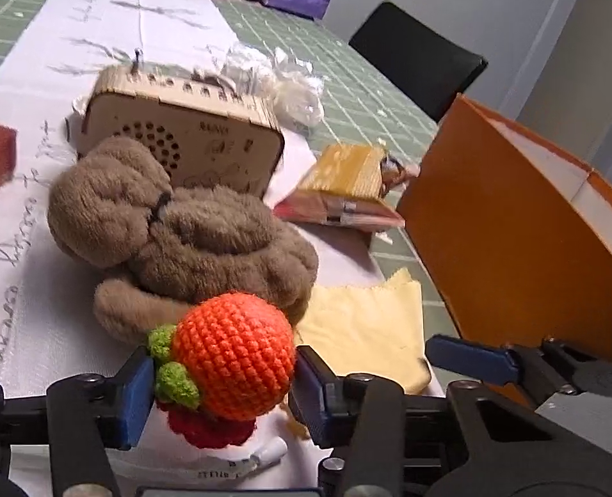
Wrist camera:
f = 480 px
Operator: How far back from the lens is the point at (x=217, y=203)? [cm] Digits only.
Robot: 21.3
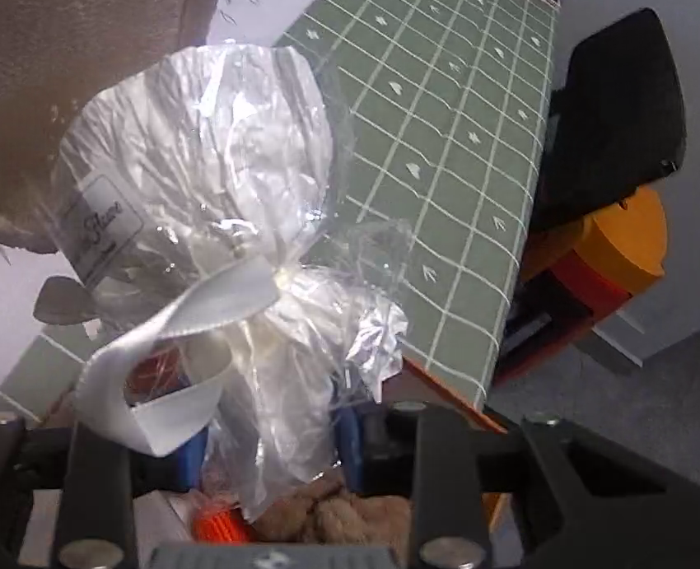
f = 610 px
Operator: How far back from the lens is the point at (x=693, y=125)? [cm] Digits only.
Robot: 106.6
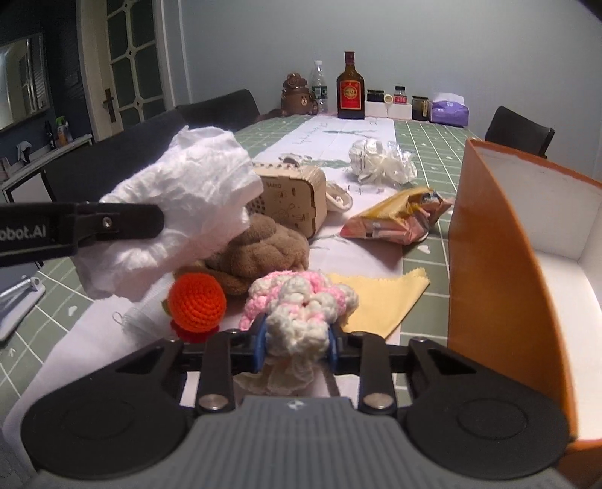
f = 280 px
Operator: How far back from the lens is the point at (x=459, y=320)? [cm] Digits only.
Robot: 17.6
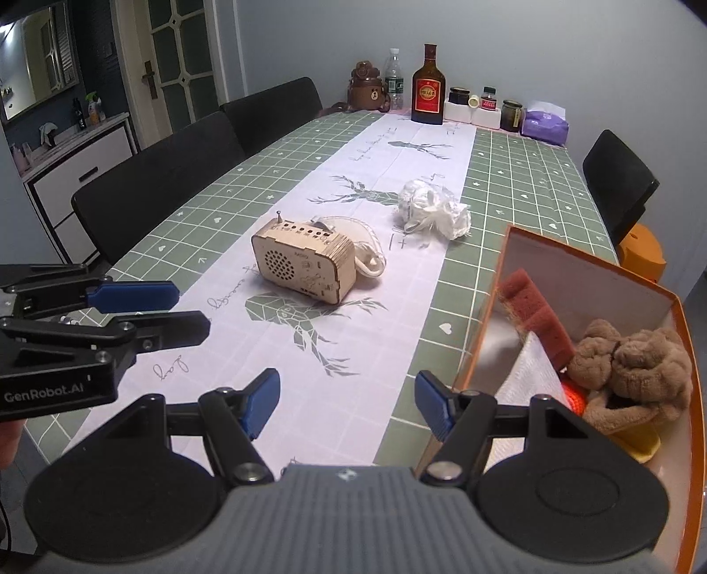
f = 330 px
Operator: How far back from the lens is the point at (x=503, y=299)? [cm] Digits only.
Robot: 23.8
